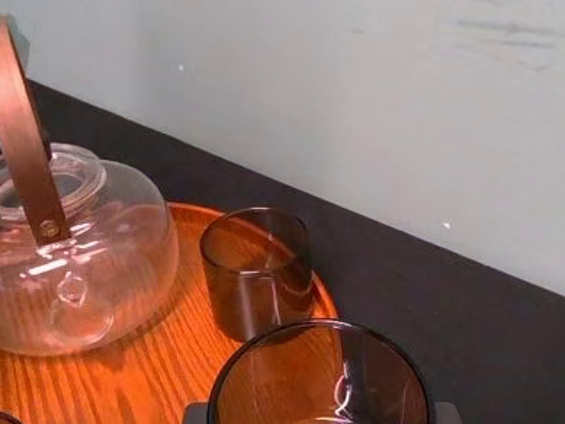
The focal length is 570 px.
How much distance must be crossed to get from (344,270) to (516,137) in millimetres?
146

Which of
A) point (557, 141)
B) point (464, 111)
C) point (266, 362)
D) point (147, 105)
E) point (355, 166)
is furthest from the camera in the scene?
point (147, 105)

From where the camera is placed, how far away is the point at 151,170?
0.563 m

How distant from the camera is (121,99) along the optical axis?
2.218ft

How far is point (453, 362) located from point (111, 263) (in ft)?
0.685

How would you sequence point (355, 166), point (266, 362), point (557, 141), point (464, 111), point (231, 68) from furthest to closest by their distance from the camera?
point (231, 68), point (355, 166), point (464, 111), point (557, 141), point (266, 362)

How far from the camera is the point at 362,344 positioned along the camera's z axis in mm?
187

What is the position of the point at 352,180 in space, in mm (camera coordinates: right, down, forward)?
(58, -26, 476)

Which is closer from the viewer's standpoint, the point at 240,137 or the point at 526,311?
the point at 526,311

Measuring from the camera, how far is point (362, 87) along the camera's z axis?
0.429 meters

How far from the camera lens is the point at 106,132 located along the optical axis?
64.9 centimetres

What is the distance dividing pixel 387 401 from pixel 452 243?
0.265 metres

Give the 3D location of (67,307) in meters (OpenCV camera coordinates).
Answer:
(-0.120, 0.053, 0.319)

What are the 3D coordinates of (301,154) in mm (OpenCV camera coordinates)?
(17, -50, 505)

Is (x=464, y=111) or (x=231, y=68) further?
(x=231, y=68)

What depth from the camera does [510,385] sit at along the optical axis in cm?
31.2

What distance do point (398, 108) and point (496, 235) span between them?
11.5 centimetres

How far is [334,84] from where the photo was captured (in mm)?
447

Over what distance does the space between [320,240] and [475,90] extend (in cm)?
15.8

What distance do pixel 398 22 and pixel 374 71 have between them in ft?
0.133

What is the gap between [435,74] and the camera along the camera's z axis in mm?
383

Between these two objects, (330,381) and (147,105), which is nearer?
(330,381)

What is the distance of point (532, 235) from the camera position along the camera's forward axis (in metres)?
0.381
